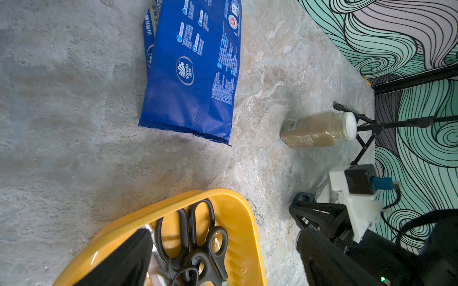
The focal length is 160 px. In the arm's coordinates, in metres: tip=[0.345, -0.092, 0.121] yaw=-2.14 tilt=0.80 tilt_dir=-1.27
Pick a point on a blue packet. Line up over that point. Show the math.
Blue packet: pixel (193, 39)
Where the gripper would land: (172, 200)
Offset right in the image ≈ 0.004 m
Offset up in the image ≈ 0.166 m
Image right, in the arm's axes = (cos(yaw), sin(yaw)) = (cos(-2.14), sin(-2.14)) = (-0.539, -0.842)
Image up, in the arm's axes = (-sin(yaw), cos(yaw)) = (0.842, -0.539)
Move = offset right × image right + offset up × image up = 0.004 × (-0.539, -0.842) + 0.166 × (0.842, -0.539) = (0.138, -0.093) m
New position = tip + move = (0.345, -0.092) + (0.138, -0.093) = (0.483, -0.185) m
Distance to move = √(0.138² + (-0.093)²) = 0.166 m
Lined up already (within 0.02 m)? 0.166 ≥ 0.02, so no
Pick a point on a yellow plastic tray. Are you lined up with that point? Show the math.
Yellow plastic tray: pixel (234, 217)
Where the gripper would land: (172, 200)
Offset right in the image ≈ 0.062 m
Offset up in the image ≈ -0.019 m
Image right, in the arm's axes = (cos(yaw), sin(yaw)) = (cos(-2.14), sin(-2.14)) = (-0.539, -0.842)
Image up, in the arm's axes = (-sin(yaw), cos(yaw)) = (0.842, -0.539)
Move = offset right × image right + offset up × image up = 0.062 × (-0.539, -0.842) + (-0.019) × (0.842, -0.539) = (-0.049, -0.042) m
New position = tip + move = (0.345, -0.092) + (-0.049, -0.042) = (0.296, -0.134) m
Distance to move = √((-0.049)² + (-0.042)²) = 0.065 m
Lined up (within 0.02 m)? 0.065 ≥ 0.02, so no
